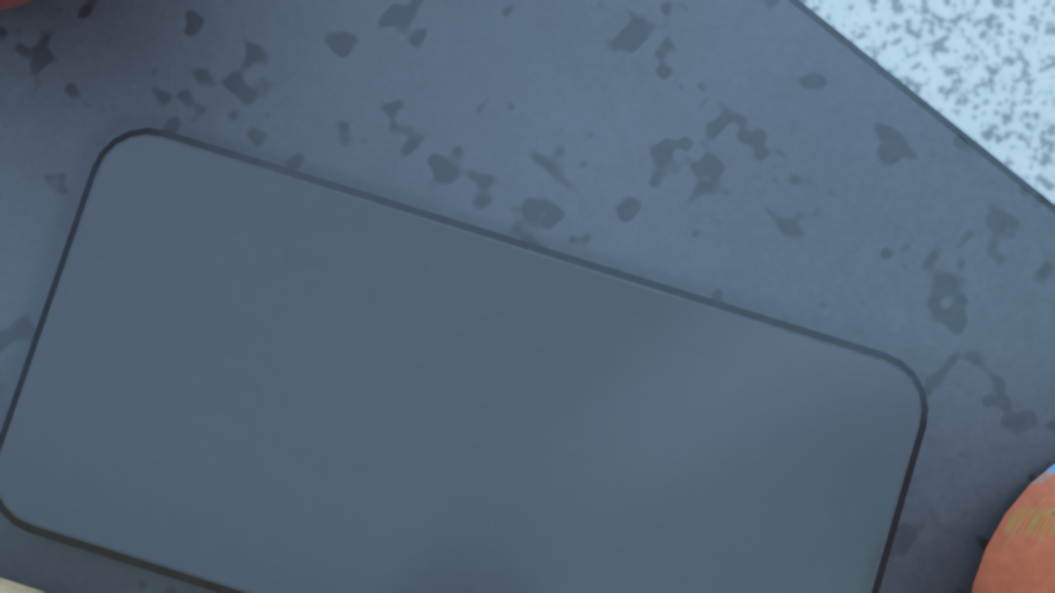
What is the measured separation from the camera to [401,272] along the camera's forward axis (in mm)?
335

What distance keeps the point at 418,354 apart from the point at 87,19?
88 millimetres

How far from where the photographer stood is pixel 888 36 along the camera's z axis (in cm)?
119.3

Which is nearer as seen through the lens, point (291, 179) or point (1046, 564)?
point (1046, 564)

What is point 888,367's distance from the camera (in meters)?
0.33

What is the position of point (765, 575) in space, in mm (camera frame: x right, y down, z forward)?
(41, 48, 329)

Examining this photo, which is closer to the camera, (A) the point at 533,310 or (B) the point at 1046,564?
(B) the point at 1046,564

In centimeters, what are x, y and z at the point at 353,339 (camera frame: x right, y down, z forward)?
(-3.1, 0.8, 33.4)

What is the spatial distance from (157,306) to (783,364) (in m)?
0.11

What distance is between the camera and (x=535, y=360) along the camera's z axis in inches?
13.13

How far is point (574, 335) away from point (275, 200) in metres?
0.06

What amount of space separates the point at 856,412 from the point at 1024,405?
0.03 metres

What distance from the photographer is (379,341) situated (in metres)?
0.33

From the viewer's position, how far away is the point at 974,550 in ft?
1.11

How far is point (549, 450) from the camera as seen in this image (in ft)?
1.09

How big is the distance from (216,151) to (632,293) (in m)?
0.08

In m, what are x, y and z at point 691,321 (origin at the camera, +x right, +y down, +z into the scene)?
(0.029, 0.004, 0.335)

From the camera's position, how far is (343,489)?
1.085 feet

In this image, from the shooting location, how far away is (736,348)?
0.33 m

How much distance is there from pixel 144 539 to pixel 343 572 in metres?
0.04
